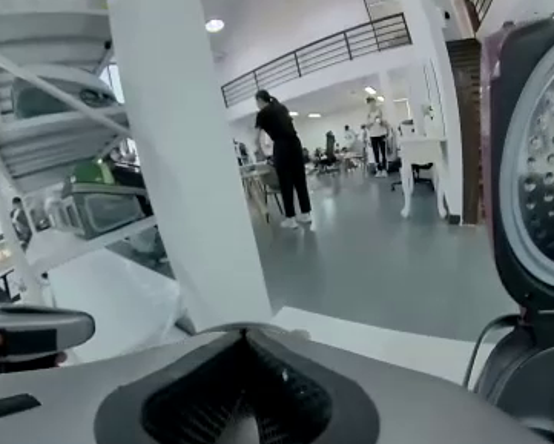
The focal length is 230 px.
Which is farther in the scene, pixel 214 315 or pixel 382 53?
pixel 382 53

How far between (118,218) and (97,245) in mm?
115

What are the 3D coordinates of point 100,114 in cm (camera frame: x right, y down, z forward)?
(-56.7, -35.7, 58.0)

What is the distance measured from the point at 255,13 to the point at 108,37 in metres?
6.269

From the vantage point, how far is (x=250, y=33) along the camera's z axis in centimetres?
521.2

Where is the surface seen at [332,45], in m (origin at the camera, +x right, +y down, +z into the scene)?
(1.443, -4.218, 4.761)

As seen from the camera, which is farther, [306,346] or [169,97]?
[169,97]

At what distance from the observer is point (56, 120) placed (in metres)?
0.471

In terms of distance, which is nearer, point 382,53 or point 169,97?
point 169,97

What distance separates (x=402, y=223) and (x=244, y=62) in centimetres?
619.3

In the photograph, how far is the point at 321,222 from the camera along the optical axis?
9.026 ft

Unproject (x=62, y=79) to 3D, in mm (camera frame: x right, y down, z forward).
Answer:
(-686, -476, 487)

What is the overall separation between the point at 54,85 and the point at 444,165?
108.28 inches

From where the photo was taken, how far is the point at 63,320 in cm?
12.5

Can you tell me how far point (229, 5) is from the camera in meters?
4.710

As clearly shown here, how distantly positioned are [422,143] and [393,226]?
858 mm

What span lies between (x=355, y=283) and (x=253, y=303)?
96.1 cm

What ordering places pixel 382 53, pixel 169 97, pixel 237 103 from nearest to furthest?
pixel 169 97 → pixel 382 53 → pixel 237 103

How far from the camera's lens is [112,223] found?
0.658 meters

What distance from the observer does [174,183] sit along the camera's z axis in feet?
2.002

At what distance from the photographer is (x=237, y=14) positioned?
4973 mm

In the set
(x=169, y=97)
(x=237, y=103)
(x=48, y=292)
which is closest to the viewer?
(x=169, y=97)

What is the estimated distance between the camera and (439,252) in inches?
64.97
